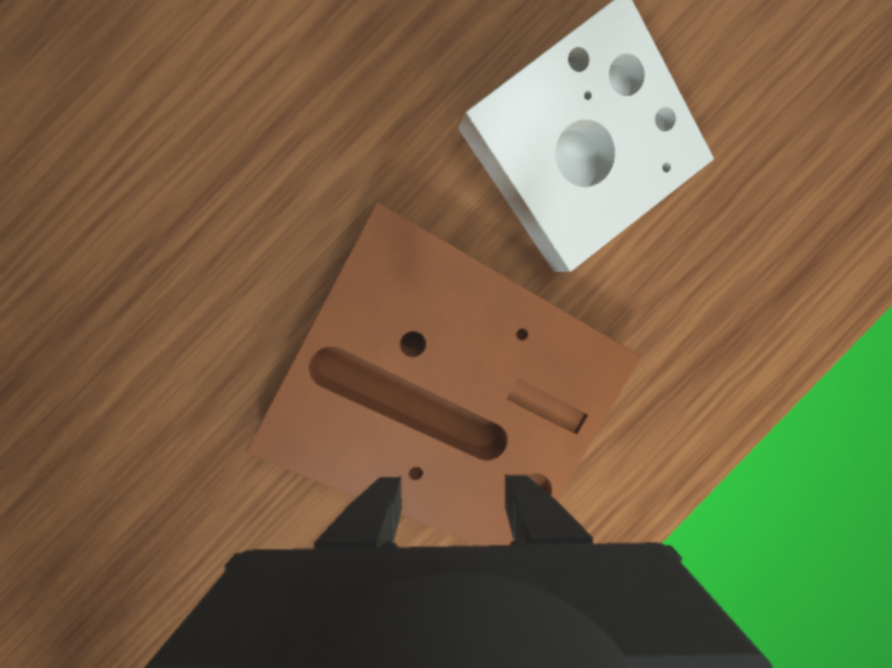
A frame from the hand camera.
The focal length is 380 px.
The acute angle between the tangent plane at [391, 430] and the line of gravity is 90 degrees.
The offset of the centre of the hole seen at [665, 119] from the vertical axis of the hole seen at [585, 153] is 5.5 cm.
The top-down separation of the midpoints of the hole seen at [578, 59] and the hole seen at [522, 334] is 16.0 cm.
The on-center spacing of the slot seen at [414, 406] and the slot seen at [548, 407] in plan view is 8.5 cm.
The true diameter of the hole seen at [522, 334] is 0.8 cm.
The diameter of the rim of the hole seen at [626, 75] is 2.3 cm.
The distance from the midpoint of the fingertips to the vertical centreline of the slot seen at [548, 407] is 7.5 cm.
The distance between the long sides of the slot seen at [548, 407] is 1.5 cm.
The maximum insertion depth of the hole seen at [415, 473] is 0.6 cm.
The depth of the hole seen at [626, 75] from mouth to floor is 1.3 cm.
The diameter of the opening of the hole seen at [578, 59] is 1.3 cm.
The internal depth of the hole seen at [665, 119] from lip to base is 0.9 cm.
